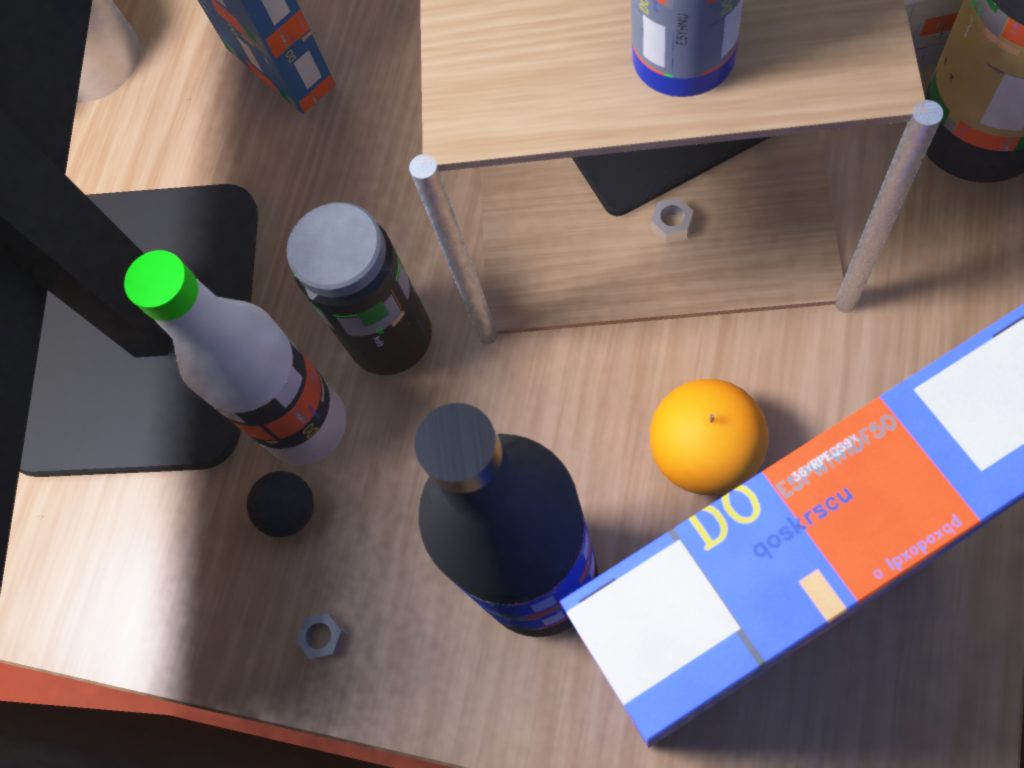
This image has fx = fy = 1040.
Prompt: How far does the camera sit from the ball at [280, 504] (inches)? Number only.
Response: 26

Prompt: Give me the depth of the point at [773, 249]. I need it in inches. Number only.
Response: 28

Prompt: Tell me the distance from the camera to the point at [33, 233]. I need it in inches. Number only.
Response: 23

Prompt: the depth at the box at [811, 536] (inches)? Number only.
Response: 14

